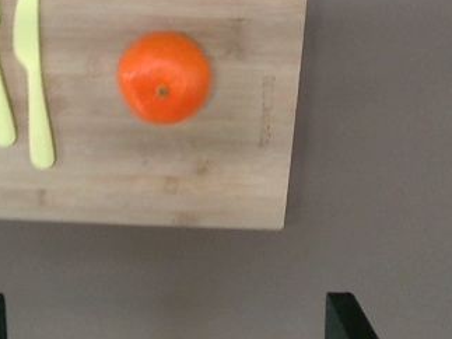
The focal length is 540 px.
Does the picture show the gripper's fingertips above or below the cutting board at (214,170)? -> below
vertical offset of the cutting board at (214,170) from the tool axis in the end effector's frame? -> down: 3.3 cm
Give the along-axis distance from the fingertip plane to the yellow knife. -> 30.7 cm
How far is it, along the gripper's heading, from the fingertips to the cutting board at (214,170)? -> 34.0 cm
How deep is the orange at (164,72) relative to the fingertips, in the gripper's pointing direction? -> 25.9 cm
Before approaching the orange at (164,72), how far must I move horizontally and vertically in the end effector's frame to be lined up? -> left: 1.9 cm / up: 6.1 cm
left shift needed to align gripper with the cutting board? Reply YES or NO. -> NO
